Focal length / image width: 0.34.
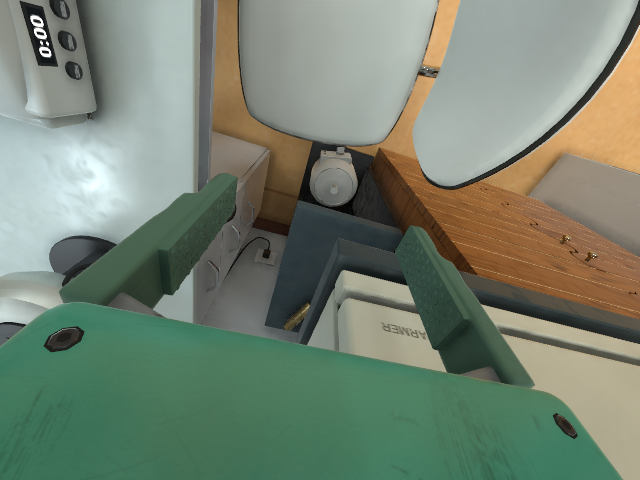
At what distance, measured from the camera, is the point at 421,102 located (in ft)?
3.07

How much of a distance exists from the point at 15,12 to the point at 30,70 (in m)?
0.04

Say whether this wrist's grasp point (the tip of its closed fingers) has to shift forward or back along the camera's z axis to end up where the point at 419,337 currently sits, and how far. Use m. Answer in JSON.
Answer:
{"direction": "forward", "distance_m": 0.039}

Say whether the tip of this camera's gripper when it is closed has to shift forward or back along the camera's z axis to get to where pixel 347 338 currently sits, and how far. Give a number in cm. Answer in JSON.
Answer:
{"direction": "forward", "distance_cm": 2.3}

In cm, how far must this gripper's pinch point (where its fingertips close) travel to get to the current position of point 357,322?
8.7

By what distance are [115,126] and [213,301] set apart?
58.0 centimetres

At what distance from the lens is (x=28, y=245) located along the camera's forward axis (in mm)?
420

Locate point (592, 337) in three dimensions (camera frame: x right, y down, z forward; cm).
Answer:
(29.8, 10.7, 26.1)

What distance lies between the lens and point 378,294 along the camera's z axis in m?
0.22

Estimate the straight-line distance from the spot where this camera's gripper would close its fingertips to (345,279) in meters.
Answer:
0.09

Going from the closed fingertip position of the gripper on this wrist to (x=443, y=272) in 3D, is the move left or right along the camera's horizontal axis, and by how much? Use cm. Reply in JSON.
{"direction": "right", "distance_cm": 5.6}

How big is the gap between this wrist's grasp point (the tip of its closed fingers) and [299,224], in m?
0.37

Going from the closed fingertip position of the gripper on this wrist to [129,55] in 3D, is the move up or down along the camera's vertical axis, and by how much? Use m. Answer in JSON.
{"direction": "up", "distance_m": 0.192}

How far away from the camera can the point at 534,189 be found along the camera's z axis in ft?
3.61

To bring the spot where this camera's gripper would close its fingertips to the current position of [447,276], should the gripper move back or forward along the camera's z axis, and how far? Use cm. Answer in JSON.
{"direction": "back", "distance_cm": 3.7}

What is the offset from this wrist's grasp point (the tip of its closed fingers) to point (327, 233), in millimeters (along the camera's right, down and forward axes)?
(14, -1, 373)

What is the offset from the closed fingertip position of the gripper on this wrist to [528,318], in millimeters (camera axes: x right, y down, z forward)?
(221, 97, 109)

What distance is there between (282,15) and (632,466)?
0.69 metres

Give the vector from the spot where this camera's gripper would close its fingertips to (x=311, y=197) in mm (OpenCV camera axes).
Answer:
(-38, -165, 855)

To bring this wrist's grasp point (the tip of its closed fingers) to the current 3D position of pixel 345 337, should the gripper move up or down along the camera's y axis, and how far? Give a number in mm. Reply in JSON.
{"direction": "down", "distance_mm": 84}
